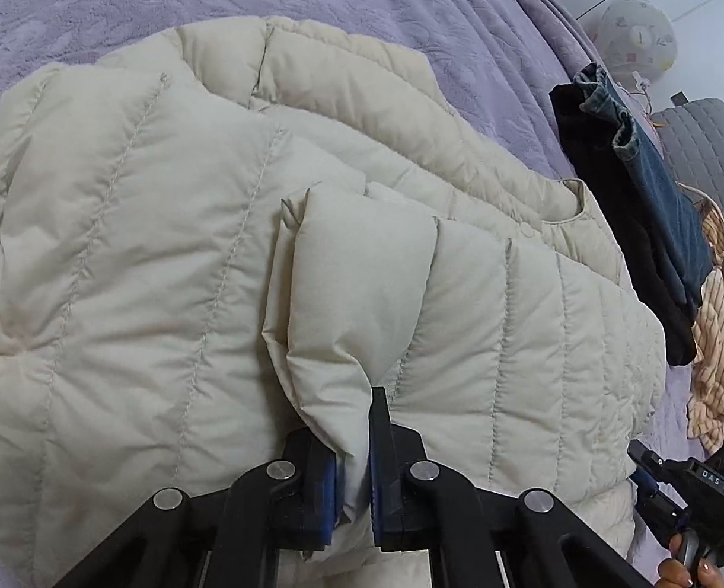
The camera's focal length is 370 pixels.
### The spot at pixel column 515, row 44 is less than 1 m from camera, true?
yes

### Distance of the spot at pixel column 197, row 363 from the lens, in m? Leave out the unit.
0.087

### depth of the spot at pixel column 337, row 34
(Unit: m) Leave out the unit.
0.142

### What's the camera's distance to the spot at pixel column 434, row 358, in m? Leave out the unit.
0.123

### Depth of the spot at pixel column 146, row 174 from the viewer, in m? Leave out the unit.
0.083

